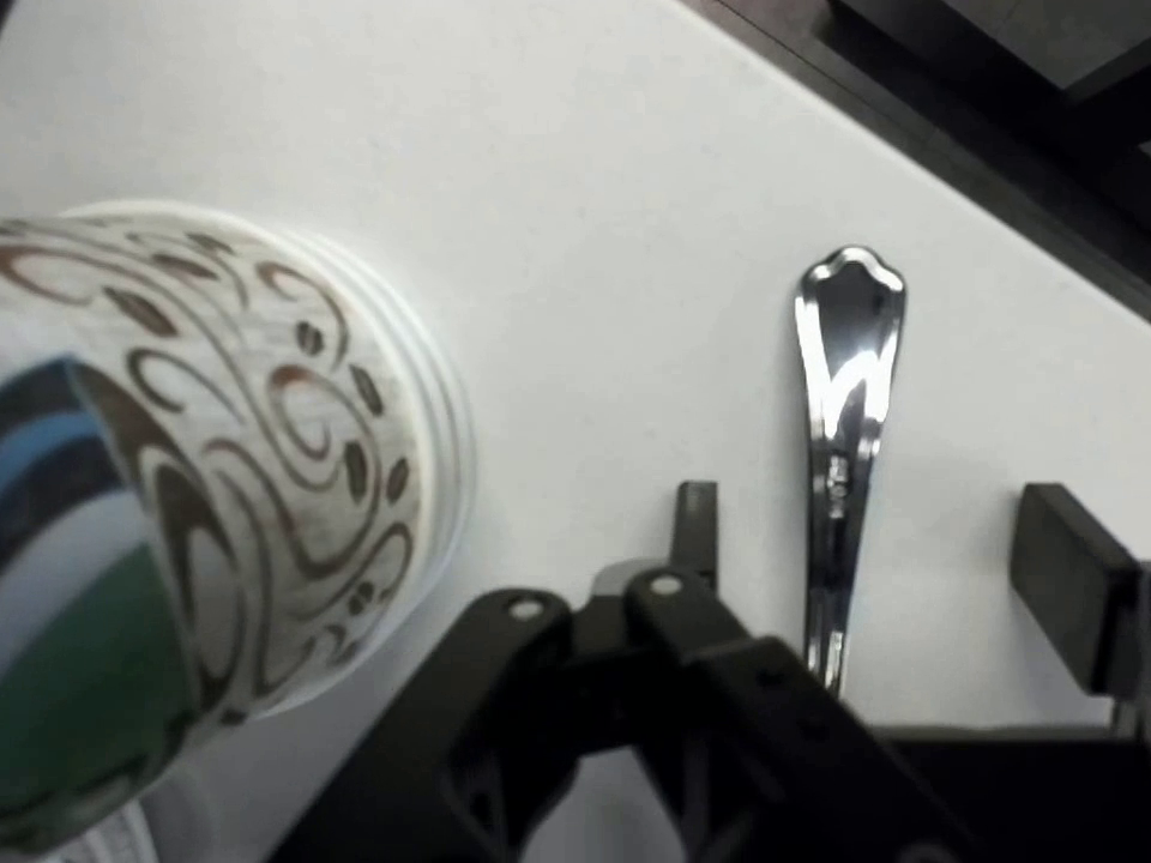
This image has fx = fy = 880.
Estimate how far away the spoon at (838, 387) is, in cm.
16.9
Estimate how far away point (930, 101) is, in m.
0.982
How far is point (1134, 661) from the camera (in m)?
0.123
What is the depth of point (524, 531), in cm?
17.3
